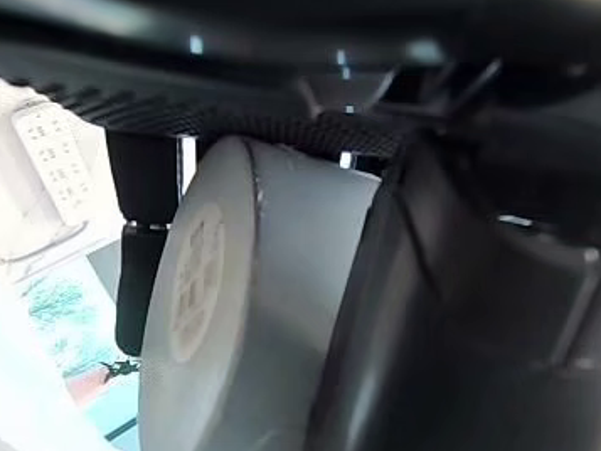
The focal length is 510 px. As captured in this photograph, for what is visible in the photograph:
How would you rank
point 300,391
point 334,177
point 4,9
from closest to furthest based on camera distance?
point 4,9, point 300,391, point 334,177

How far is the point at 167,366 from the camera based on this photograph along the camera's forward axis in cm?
10.5

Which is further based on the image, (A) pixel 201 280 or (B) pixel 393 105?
(A) pixel 201 280

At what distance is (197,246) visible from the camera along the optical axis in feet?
0.345

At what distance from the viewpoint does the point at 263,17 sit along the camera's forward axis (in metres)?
0.048

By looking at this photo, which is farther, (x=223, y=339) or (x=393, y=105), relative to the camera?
(x=223, y=339)

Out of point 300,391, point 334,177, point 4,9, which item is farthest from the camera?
point 334,177

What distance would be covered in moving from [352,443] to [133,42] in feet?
0.167

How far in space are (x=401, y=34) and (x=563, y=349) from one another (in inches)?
1.34

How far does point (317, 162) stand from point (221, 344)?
4.2 centimetres

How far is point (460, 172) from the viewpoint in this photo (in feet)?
0.172

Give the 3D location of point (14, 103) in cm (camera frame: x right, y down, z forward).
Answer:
(-44.4, -18.7, 83.6)

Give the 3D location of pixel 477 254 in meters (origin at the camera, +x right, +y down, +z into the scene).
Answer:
(0.017, 0.003, 0.049)

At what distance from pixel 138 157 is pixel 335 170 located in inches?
2.41

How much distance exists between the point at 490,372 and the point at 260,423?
1.67 inches

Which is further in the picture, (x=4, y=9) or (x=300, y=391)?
(x=300, y=391)

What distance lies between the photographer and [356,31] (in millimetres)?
49

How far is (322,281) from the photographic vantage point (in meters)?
0.083

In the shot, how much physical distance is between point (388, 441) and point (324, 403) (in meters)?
0.017

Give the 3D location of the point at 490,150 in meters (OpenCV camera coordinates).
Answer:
(0.020, -0.008, 0.053)

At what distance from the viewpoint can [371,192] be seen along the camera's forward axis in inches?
3.96

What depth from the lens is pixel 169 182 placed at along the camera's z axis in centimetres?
14.1

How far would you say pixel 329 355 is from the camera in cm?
7.5
